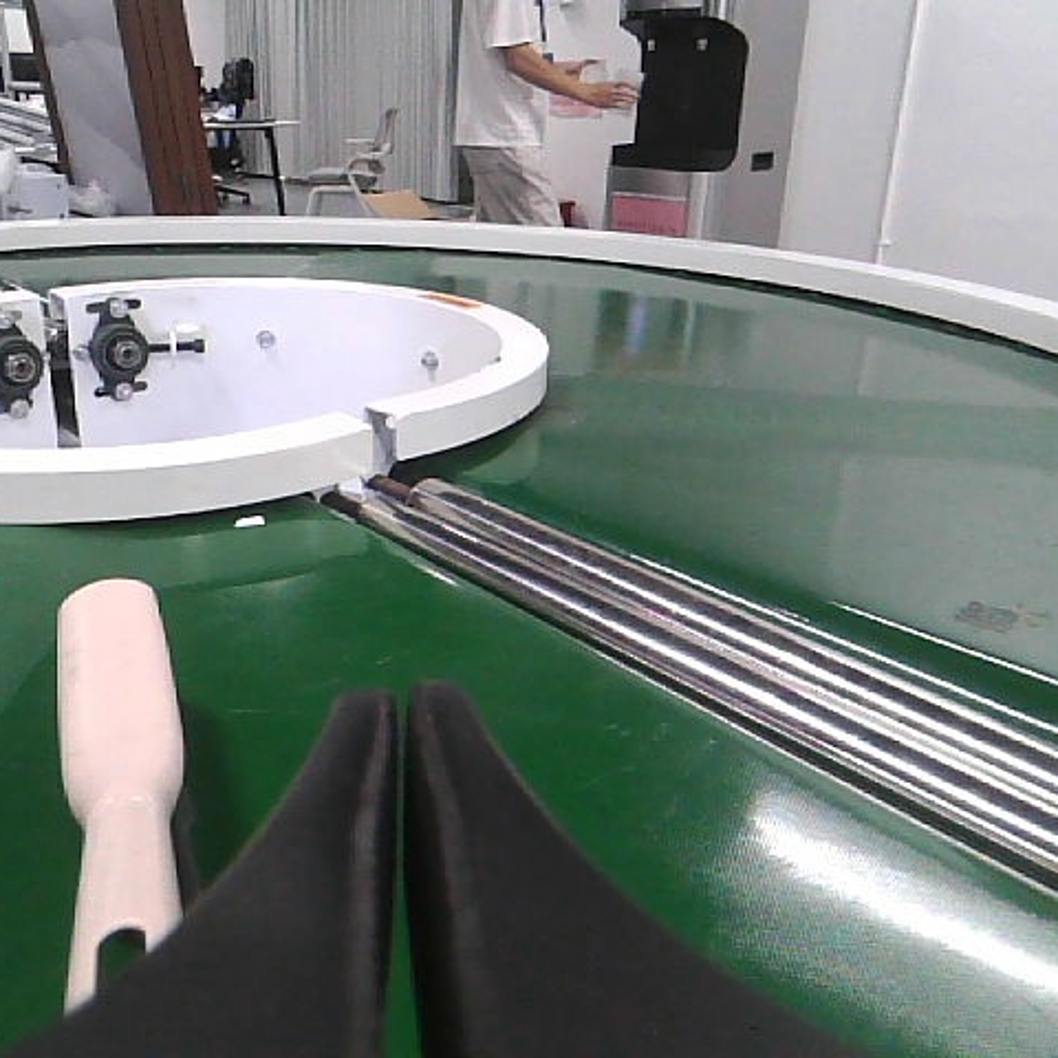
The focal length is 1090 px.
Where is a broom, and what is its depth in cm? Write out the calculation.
Location: (117, 752)
Edge pixels: (66, 796), (181, 793)
Span in pixels = √((181 - 66)² + (796 - 793)²) = 115 px
True span ≈ 3.4 cm
Distance from the camera = focal length · true span / span in pixels = 1090 · 3.4 / 115 = 32.2 cm
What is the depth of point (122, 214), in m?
2.23
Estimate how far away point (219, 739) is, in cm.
43.9
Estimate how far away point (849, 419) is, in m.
0.85
